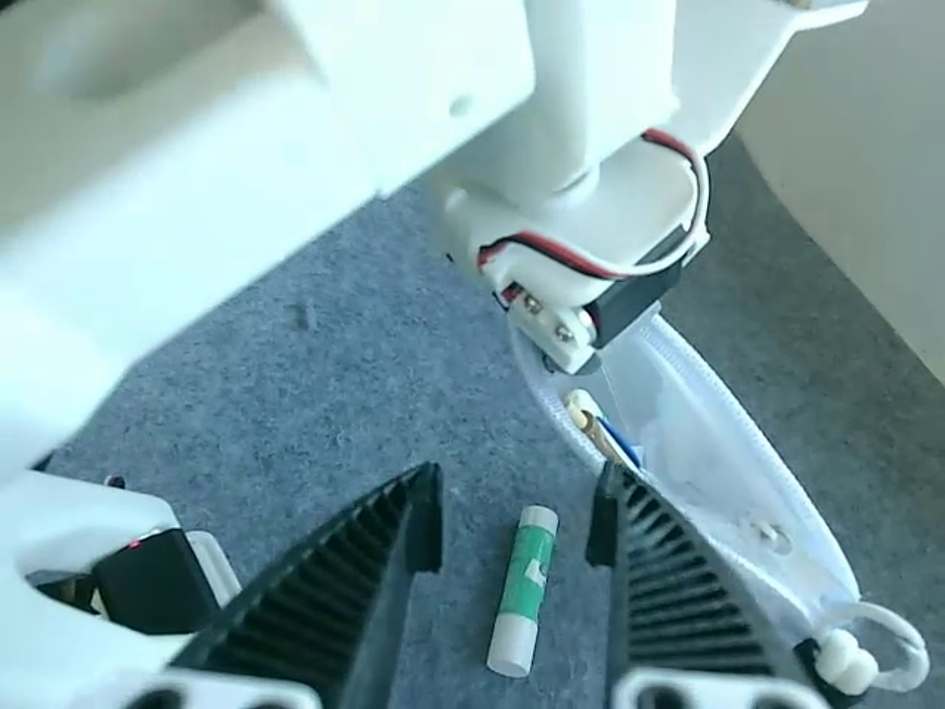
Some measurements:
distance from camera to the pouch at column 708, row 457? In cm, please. 18.5 centimetres.
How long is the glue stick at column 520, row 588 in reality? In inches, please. 3.2 inches.
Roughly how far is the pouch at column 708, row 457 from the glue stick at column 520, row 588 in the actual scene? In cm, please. 16.3 centimetres.
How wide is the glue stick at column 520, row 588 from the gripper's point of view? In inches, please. 0.8 inches.
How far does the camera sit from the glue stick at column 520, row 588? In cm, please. 31.8 centimetres.
